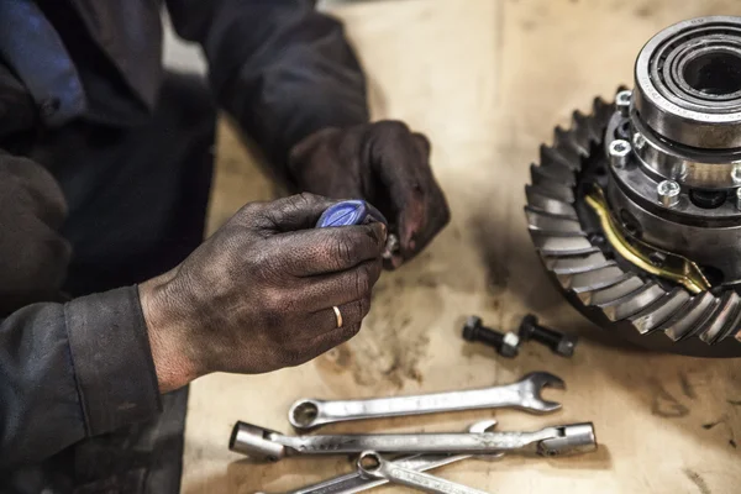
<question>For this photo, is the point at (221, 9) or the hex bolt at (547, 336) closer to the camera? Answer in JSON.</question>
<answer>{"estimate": "hex bolt at (547, 336)"}</answer>
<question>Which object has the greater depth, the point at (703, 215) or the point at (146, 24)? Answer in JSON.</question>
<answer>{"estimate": "point at (146, 24)"}</answer>
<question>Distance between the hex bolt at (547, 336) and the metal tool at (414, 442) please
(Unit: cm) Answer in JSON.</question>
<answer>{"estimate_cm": 12.3}</answer>
